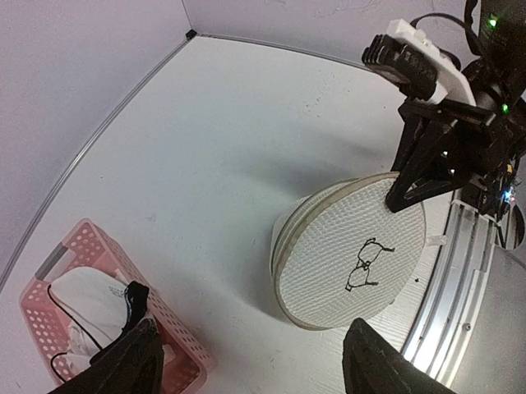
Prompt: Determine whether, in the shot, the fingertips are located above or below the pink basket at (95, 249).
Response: below

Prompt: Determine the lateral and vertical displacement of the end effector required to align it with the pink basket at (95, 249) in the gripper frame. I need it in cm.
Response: 26.6 cm to the left and 17.4 cm down

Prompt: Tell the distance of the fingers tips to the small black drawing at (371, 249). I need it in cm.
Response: 16.7 cm

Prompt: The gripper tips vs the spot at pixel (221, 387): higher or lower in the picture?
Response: higher

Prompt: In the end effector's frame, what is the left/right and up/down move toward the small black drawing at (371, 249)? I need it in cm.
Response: 10.1 cm to the right and 5.4 cm down

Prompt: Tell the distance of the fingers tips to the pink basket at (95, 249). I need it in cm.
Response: 41.6 cm

